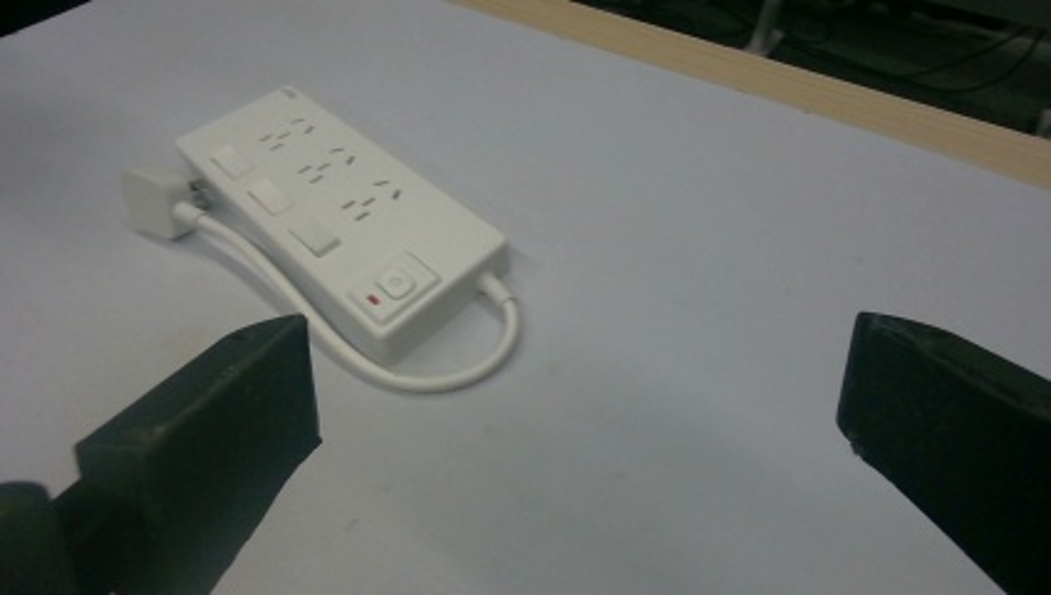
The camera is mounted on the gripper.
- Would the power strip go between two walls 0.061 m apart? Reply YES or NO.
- NO
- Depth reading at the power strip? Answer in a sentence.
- From the lens, the power strip is about 0.274 m away.
